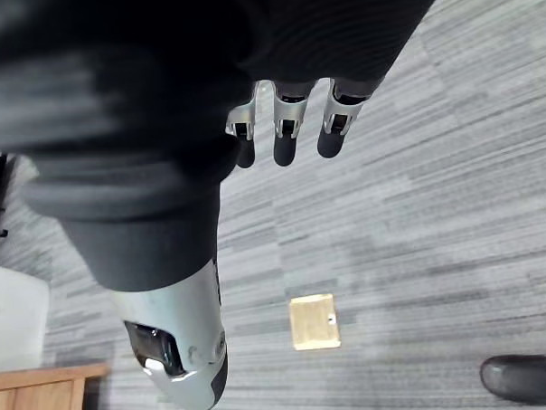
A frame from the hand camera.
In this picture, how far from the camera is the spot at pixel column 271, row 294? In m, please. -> 0.705
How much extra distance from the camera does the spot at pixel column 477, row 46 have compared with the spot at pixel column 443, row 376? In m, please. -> 0.164
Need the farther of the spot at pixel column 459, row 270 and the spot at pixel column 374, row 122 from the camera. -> spot at pixel column 374, row 122
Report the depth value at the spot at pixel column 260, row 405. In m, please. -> 0.627
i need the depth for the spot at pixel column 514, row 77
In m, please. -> 0.599
